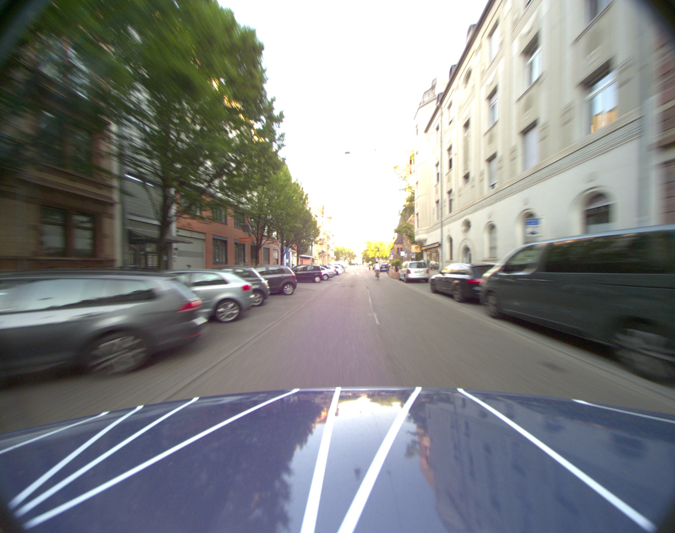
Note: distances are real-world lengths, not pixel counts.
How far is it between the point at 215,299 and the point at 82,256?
1157 centimetres

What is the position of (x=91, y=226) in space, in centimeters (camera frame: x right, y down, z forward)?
(-1195, -208, 1147)

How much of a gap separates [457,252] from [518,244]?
696 centimetres

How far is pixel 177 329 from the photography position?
3.65m

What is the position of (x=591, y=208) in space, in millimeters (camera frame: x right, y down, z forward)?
(8424, -2026, 7897)

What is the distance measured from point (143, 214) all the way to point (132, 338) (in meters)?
14.7

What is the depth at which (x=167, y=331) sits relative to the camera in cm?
358

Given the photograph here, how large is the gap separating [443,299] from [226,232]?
790 inches

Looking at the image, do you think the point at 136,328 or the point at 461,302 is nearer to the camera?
the point at 136,328

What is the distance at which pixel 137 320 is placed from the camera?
135 inches

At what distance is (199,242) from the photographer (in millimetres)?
19012

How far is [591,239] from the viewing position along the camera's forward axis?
26.3 ft

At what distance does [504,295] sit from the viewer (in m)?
5.61

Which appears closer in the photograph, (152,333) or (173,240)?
(152,333)

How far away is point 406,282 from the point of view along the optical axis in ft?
58.3

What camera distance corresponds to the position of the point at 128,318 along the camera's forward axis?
334 centimetres

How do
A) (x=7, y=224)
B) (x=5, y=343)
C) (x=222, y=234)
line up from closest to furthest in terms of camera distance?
1. (x=5, y=343)
2. (x=7, y=224)
3. (x=222, y=234)

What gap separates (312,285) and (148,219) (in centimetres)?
1116

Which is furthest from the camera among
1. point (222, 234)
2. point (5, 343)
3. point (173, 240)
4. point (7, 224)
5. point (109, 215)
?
point (222, 234)

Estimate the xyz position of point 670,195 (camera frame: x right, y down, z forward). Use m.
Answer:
(7.75, -1.72, 5.53)

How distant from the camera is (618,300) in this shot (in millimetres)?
3073

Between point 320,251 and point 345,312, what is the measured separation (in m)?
66.0

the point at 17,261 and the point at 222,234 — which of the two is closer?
the point at 17,261
